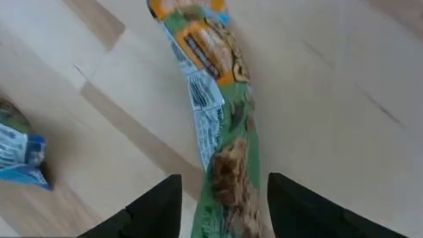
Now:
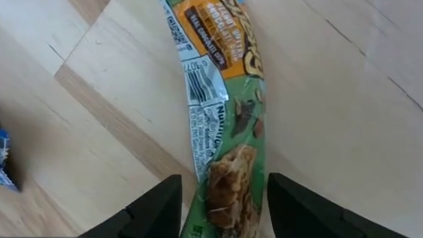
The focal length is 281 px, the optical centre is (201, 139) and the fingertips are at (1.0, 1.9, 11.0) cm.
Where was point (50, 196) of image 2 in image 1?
[76, 193]
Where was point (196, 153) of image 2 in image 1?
[202, 150]
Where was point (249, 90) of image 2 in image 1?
[239, 93]
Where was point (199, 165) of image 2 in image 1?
[206, 158]
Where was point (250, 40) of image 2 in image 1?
[237, 54]
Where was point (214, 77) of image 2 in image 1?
[211, 86]
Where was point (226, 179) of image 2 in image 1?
[227, 166]
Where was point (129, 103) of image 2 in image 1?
[143, 112]
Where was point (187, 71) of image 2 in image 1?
[190, 82]
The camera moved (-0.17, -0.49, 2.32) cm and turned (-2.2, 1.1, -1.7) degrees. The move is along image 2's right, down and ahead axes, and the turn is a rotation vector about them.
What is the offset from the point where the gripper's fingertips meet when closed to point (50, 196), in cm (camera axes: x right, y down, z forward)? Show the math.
Same point in image 1: (76, 193)
Lens distortion: small
With the camera's turn undone = (76, 193) rotated by (2.2, -1.1, 1.7) degrees = (69, 179)
Shift in x = 69 - 50 = 19 px
Pixels from centre = 69 - 201 = -132 px
Depth = (focal length × move right - pixels from centre × move ahead) / shift = (281 × (-0.17) - (-132) × 2.32) / 19 = (-47.77 - (-306.24)) / 19 = 258.47 / 19 = 13.6 cm
Right of the camera = (x - centre x) × depth / focal length = (50 - 201) × 13.6 / 281 = -7.3 cm
Down from the camera = (y - centre y) × depth / focal length = (196 - 139) × 13.6 / 281 = 2.8 cm
Offset = (right, down, depth) - fingertips = (-7.3, 2.8, 13.6) - (1.0, 1.9, 11.0) = (-8.3, 0.9, 2.6) cm
Between the fingers? no
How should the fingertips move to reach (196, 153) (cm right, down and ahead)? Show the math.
Same point in image 1: (202, 150)
Lens distortion: small
With the camera's turn undone = (202, 150) rotated by (2.2, -1.1, 1.7) degrees = (196, 139)
Shift in y = 139 - 153 = -14 px
Pixels from centre = 139 - 139 = 0 px
Depth = (focal length × move down - pixels from centre × move ahead) / shift = (281 × (-0.49) - 0 × 2.32) / (-14) = (-137.69 - 0) / (-14) = -137.69 / (-14) = 9.8 cm
Right of the camera = (x - centre x) × depth / focal length = (196 - 201) × 9.8 / 281 = -0.2 cm
Down from the camera = (y - centre y) × depth / focal length = (153 - 139) × 9.8 / 281 = 0.5 cm
Offset = (right, down, depth) - fingertips = (-0.2, 0.5, 9.8) - (1.0, 1.9, 11.0) = (-1.2, -1.4, -1.2) cm
Between the fingers? maybe
